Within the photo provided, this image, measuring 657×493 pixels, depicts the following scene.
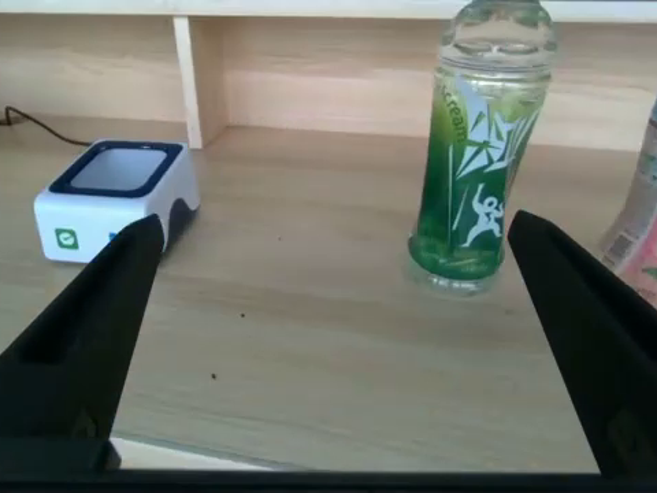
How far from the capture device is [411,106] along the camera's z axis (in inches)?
24.15

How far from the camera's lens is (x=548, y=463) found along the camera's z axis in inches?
9.11

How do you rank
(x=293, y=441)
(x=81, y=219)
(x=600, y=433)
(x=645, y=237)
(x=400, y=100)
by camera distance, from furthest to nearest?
(x=400, y=100)
(x=81, y=219)
(x=645, y=237)
(x=293, y=441)
(x=600, y=433)

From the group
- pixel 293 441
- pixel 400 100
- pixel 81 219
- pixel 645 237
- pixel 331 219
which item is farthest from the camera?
pixel 400 100

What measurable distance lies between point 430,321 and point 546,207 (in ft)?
0.781

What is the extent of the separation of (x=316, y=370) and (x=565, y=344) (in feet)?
0.647

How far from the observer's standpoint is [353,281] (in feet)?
1.157

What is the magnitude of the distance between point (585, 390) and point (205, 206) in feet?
1.343

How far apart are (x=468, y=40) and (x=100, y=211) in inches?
11.02

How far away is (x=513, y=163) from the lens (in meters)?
0.288

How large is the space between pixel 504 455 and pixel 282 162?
1.338 feet

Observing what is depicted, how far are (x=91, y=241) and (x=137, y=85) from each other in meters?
0.408

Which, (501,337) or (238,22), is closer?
(501,337)

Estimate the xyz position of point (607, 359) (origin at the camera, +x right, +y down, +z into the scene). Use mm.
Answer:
(51, 21, 84)

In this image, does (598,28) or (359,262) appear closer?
(359,262)

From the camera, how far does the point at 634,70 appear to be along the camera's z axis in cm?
55.1

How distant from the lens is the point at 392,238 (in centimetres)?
40.6

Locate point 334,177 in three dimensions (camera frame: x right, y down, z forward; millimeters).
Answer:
(7, -79, 514)

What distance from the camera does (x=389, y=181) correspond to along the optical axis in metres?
0.509

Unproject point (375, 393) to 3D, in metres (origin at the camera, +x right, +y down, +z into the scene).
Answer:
(0.027, 0.087, 0.264)

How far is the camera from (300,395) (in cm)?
26.1

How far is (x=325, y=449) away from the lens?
9.19 inches
